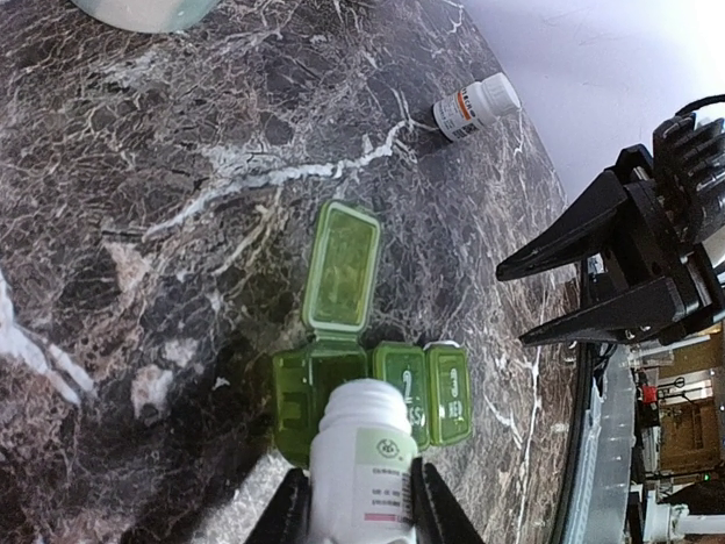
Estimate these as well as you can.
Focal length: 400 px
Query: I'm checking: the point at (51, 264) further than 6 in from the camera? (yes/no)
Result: No
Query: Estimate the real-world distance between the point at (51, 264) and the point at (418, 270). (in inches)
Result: About 6.5 in
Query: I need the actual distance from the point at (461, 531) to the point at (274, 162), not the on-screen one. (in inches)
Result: About 5.4 in
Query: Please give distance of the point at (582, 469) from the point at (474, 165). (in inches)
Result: About 13.5 in
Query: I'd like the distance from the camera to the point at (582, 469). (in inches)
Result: About 14.1 in
